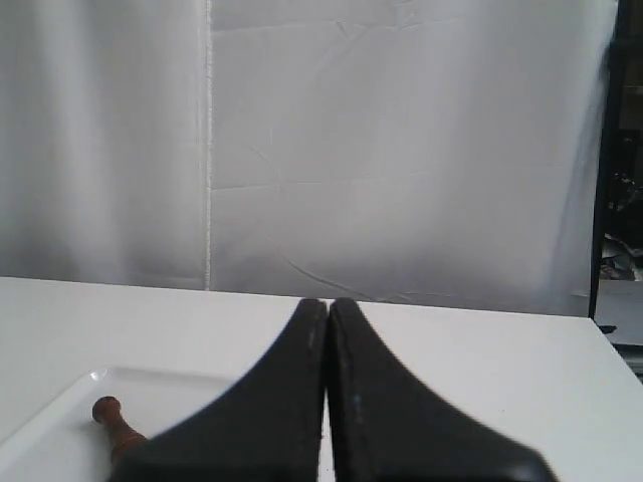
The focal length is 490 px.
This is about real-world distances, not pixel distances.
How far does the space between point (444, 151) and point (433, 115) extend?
5.6 cm

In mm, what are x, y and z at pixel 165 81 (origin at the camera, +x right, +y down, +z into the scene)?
(-249, -221, 795)

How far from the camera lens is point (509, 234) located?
2.516 ft

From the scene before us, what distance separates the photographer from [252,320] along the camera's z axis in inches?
26.48

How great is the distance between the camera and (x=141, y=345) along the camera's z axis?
1.994 feet

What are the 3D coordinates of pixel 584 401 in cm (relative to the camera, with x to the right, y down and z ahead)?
(26.7, 18.4, 50.7)

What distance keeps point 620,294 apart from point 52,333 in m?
1.083

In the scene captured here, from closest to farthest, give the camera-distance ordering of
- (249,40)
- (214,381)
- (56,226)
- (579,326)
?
1. (214,381)
2. (579,326)
3. (249,40)
4. (56,226)

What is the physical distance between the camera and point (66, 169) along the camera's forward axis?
0.851 metres

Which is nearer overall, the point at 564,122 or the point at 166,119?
the point at 564,122

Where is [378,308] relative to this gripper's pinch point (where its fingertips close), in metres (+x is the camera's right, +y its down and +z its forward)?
(0.080, 0.094, 0.595)

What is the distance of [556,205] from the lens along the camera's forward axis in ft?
2.441

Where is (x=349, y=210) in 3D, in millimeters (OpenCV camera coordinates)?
(45, -16, 806)

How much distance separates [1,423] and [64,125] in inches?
20.43

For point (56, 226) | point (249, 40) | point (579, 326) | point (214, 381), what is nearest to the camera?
point (214, 381)

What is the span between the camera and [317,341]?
94 millimetres

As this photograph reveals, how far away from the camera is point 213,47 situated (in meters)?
0.775

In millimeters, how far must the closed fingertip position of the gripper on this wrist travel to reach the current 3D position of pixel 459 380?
467

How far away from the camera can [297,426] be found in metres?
0.063

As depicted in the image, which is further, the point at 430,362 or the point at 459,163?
the point at 459,163

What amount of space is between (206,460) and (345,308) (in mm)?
61

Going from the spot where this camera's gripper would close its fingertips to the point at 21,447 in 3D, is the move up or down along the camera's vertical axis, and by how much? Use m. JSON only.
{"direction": "down", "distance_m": 0.164}

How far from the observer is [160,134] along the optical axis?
0.818 m

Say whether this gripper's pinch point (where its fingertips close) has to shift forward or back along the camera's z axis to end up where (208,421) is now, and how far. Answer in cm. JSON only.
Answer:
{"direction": "back", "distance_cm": 5.5}

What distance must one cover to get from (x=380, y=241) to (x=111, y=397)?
46.9cm

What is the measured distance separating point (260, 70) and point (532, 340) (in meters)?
0.548

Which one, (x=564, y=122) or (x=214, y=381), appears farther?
(x=564, y=122)
